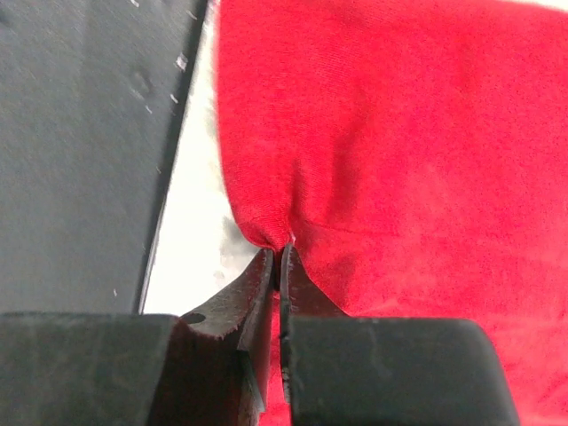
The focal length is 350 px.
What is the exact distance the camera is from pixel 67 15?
0.383 feet

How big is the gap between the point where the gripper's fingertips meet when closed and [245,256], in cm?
1.7

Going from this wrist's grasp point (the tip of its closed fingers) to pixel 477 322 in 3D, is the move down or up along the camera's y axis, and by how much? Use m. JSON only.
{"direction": "down", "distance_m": 0.036}

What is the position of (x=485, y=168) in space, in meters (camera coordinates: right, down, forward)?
(0.080, -0.018, 0.142)

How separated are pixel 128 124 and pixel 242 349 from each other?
0.109 metres

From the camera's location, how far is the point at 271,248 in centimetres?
14.2

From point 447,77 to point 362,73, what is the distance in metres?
0.032

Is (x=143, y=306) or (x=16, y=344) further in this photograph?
(x=143, y=306)

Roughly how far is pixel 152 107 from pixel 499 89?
13.2 cm

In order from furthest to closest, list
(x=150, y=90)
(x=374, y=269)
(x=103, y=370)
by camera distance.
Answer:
1. (x=374, y=269)
2. (x=150, y=90)
3. (x=103, y=370)

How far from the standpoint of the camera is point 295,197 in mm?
143

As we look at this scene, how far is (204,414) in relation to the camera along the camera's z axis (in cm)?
4.6

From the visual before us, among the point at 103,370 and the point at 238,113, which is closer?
the point at 103,370

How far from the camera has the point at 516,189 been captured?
145 mm

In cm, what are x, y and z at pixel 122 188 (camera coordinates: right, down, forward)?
(-6.8, -0.9, 14.1)

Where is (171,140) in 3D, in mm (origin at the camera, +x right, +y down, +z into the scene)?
(-47, -28, 136)

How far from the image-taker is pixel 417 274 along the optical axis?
156 millimetres

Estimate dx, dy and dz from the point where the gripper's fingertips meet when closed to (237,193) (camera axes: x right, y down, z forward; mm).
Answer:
(-16, -25, -8)

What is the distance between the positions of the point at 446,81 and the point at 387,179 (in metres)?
0.043

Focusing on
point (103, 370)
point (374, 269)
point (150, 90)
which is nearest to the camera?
point (103, 370)

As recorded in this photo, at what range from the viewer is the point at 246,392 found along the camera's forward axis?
0.067 meters

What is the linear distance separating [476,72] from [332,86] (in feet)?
0.177

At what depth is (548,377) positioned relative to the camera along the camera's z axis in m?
0.181

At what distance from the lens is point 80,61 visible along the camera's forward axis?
0.401 feet

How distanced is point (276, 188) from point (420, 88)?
0.220 feet

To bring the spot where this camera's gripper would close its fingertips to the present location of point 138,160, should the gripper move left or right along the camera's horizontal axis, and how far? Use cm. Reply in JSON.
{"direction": "left", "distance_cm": 5.5}
